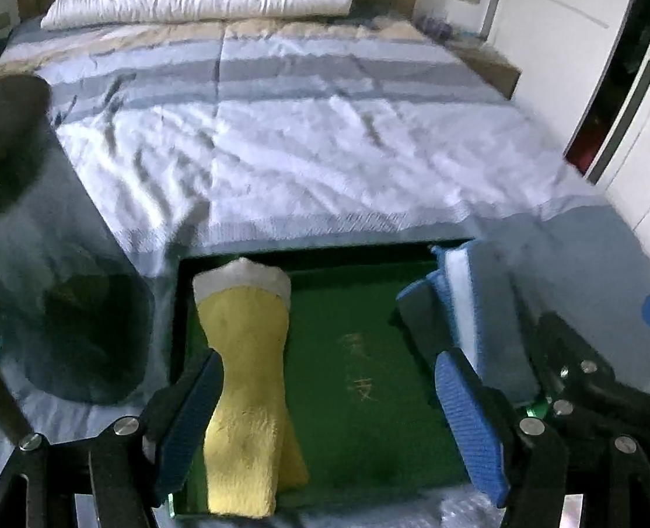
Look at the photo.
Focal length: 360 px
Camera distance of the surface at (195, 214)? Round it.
38 centimeters.
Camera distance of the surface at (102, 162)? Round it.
42 centimeters.
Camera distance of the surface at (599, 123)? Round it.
106 centimeters.
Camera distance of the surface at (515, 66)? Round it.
136 centimeters.
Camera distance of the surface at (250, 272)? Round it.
29 centimeters.
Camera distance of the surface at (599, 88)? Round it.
97 centimeters.
